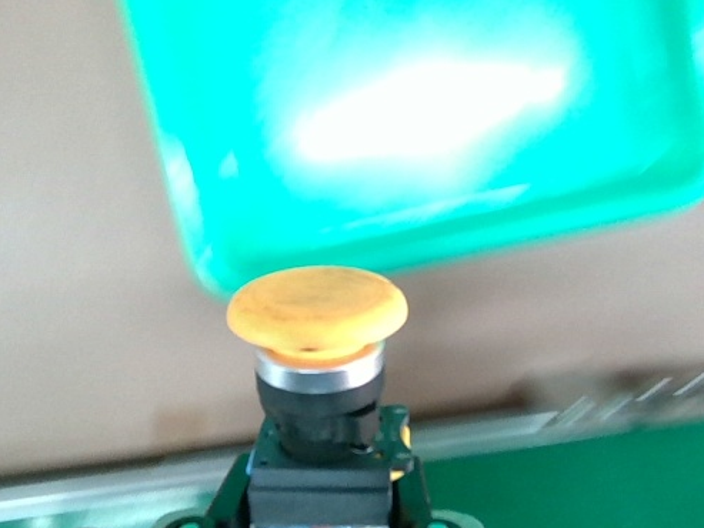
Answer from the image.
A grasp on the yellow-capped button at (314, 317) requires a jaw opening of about 4.1 cm.
